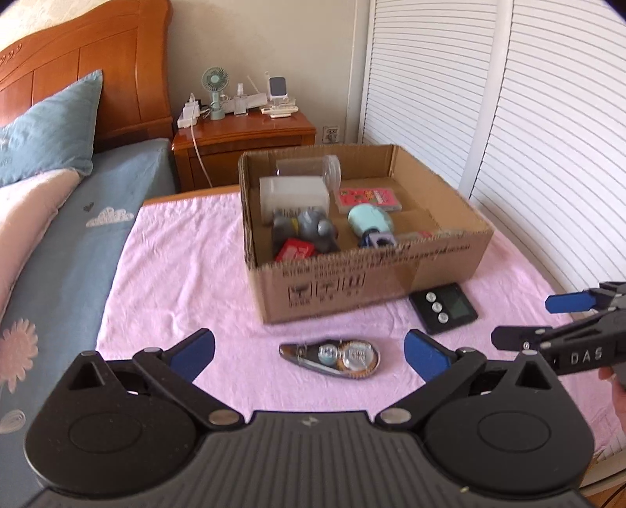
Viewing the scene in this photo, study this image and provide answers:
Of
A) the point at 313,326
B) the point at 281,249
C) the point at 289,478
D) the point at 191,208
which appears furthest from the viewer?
the point at 191,208

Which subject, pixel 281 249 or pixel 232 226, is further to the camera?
pixel 232 226

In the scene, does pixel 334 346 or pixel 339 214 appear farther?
pixel 339 214

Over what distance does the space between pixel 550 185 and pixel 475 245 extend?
1.216 ft

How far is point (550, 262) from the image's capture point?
45.4cm

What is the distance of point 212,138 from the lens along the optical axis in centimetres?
81.9

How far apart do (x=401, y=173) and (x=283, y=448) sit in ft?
1.499

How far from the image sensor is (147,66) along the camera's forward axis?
73.6cm

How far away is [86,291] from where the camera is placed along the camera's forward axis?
389mm

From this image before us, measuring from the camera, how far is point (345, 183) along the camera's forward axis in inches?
17.82

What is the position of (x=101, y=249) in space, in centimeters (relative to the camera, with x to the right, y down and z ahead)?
(-40.8, -2.4, 46.7)

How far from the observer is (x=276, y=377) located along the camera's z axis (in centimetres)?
23.3

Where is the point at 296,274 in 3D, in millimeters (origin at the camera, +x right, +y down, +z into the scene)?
(-10, 10, 230)

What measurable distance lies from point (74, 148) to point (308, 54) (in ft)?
3.255

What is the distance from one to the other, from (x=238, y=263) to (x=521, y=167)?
1.965 ft

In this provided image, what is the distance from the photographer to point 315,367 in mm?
233

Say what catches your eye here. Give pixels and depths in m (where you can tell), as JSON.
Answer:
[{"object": "pink card box", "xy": [370, 197]}, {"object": "wooden nightstand", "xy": [243, 137], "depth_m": 0.844}, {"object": "correction tape dispenser", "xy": [333, 358], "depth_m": 0.237}, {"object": "white container", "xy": [294, 192], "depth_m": 0.339}, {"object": "grey toy", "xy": [309, 229], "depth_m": 0.293}, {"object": "cardboard box", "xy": [442, 270], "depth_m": 0.280}]

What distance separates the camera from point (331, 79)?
44.77 inches
